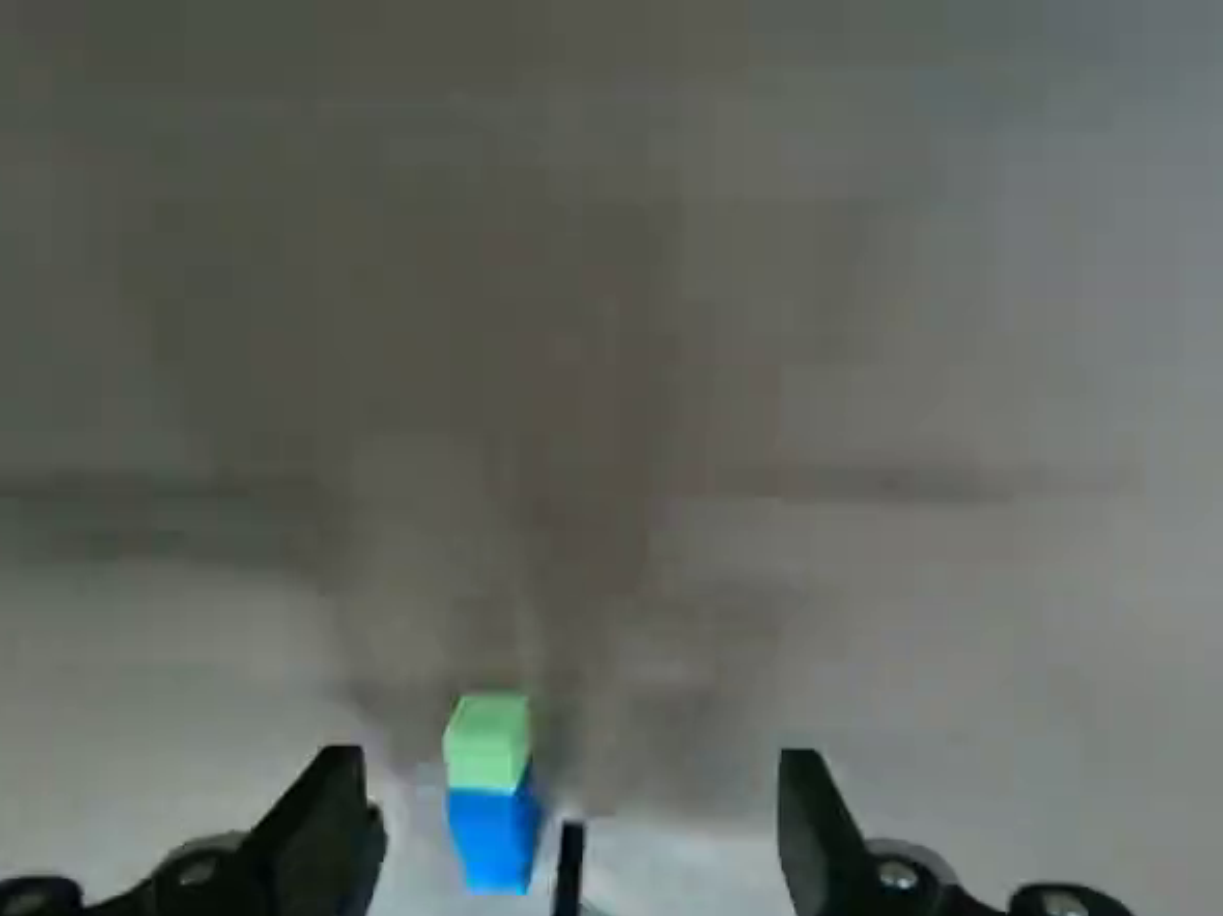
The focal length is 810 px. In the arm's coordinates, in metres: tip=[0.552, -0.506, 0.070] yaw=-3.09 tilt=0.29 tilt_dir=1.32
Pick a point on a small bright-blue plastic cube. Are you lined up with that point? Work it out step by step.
Small bright-blue plastic cube: pixel (494, 827)
Where the gripper would land: (618, 580)
Error right in the picture ≈ -0.036 m
Error up in the picture ≈ -0.071 m
Picture right, in the arm's axes = (cos(yaw), sin(yaw)) = (cos(-3.09), sin(-3.09)) = (-0.999, -0.052)
Picture up, in the arm's axes = (-sin(yaw), cos(yaw)) = (0.052, -0.999)
Move = error right × picture right + error up × picture up = -0.036 × (-0.999, -0.052) + (-0.071) × (0.052, -0.999) = (0.032, 0.073) m
Target = tip + move = (0.552, -0.506) + (0.032, 0.073) = (0.584, -0.433) m
Length of the move = √(0.032² + 0.073²) = 0.080 m
Lined up (within 0.02 m)? 0.080 ≥ 0.02, so no
